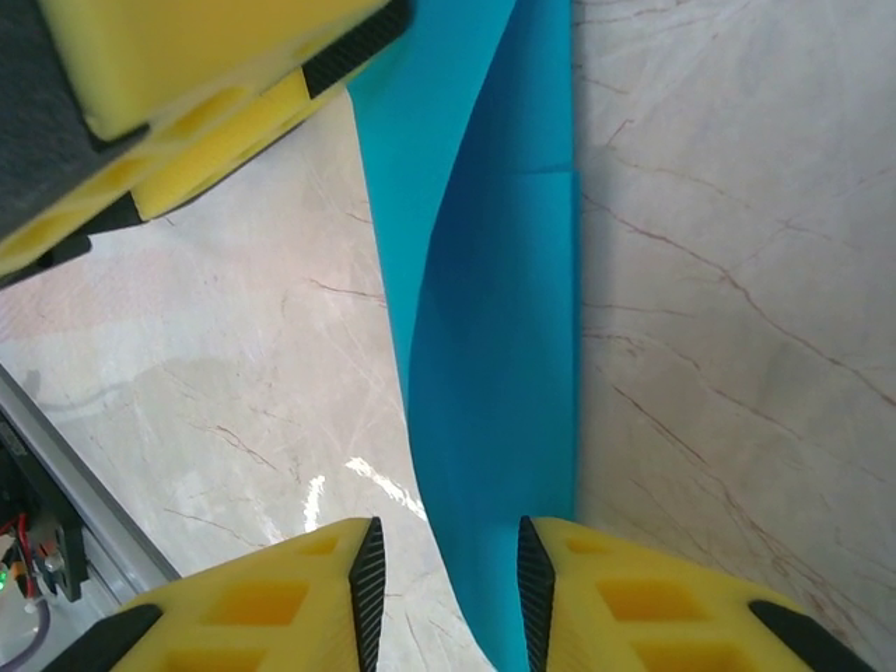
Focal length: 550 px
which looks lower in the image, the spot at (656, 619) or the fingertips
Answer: the spot at (656, 619)
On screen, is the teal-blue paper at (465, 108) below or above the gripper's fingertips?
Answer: above
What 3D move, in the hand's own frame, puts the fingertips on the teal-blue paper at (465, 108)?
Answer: right by 0.1 in; up by 2.6 in; forward by 1.2 in
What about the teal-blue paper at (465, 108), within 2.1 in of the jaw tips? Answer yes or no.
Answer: no
